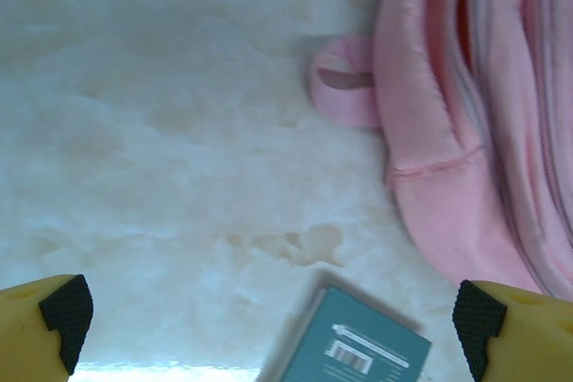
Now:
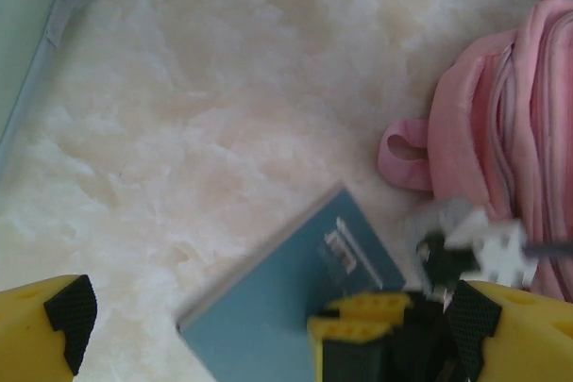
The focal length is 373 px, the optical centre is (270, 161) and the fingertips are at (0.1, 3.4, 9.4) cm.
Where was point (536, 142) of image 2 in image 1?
[529, 41]
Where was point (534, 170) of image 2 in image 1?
[525, 80]
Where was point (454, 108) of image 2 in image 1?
[399, 12]
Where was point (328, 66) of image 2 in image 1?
out of view
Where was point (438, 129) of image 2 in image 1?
[386, 45]
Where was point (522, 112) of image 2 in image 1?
[501, 1]
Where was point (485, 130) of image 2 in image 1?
[442, 35]
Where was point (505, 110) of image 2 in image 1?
[475, 3]
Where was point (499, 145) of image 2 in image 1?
[460, 53]
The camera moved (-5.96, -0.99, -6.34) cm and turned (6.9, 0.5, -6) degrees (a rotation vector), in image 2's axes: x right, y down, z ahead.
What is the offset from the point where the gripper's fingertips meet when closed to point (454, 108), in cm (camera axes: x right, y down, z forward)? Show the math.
In image 1: (399, 12)
Lens distortion: small
Corrected for the turn = (399, 12) rotated by (-6.9, -0.5, 6) degrees = (403, 76)
Parallax in x = 403 − 454 = -51 px
Pixels from centre = 403 − 270 = 133 px
Depth = (focal length × move right − pixels from centre × move ahead) / parallax = (373 × (-5.96) − 133 × (-6.34)) / (-51) = (-2223.08 − (-843.22)) / (-51) = -1379.86 / (-51) = 27.1 cm
Right of the camera = (x − centre x) × depth / focal length = (454 − 270) × 27.1 / 373 = 13.4 cm
Down from the camera = (y − centre y) × depth / focal length = (108 − 161) × 27.1 / 373 = -3.9 cm
From the fingertips = (right, down, depth) − fingertips = (13.4, -3.9, 27.1) − (0.1, 3.4, 9.4) = (13.3, -7.3, 17.7) cm
Between the fingers? no
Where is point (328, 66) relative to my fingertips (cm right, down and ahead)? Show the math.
In image 1: out of view, so can't triangulate
Depth ≈ 29.1 cm
Right of the camera = (x − centre x) × depth / focal length = (328 − 270) × 29.1 / 373 = 4.5 cm
Down from the camera = (y − centre y) × depth / focal length = (66 − 161) × 29.1 / 373 = -7.4 cm
From the fingertips = (right, down, depth) − fingertips = (4.5, -7.4, 29.1) − (0.1, 3.4, 9.4) = (4.4, -10.8, 19.7) cm
Between the fingers? no
